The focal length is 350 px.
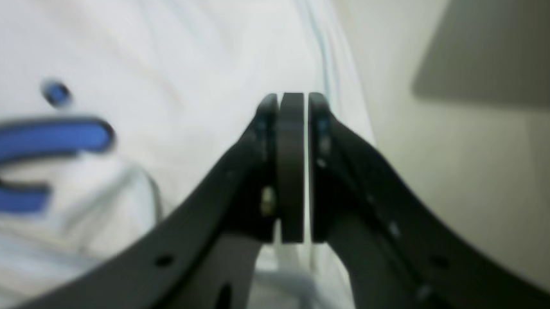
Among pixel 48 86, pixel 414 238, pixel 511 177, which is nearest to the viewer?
pixel 414 238

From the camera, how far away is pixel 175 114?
0.591 feet

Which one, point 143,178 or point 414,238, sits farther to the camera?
point 143,178

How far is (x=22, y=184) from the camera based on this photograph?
6.57 inches

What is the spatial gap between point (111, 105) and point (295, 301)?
0.443 feet

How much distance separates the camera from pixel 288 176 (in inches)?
3.70

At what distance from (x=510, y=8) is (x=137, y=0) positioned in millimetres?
249

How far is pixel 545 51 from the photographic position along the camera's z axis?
0.799ft

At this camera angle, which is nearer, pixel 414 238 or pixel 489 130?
pixel 414 238

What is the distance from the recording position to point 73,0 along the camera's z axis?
6.66 inches

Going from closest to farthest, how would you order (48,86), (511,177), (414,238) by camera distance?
1. (414,238)
2. (48,86)
3. (511,177)

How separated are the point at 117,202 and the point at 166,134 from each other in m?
0.038

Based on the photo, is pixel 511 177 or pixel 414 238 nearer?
pixel 414 238

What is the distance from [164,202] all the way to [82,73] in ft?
0.228

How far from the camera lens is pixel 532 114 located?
240 mm

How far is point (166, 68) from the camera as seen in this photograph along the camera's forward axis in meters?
0.179

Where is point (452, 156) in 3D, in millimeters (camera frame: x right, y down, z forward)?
(118, 1, 221)

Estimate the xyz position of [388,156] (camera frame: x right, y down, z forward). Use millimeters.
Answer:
(70, 1, 209)

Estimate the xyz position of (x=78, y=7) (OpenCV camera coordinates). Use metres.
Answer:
(-0.089, -0.067, 0.170)

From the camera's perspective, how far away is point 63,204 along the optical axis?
0.171 m

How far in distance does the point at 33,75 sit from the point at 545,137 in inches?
12.57

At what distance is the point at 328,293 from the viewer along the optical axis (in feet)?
0.652

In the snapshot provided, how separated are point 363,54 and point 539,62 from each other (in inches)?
6.02
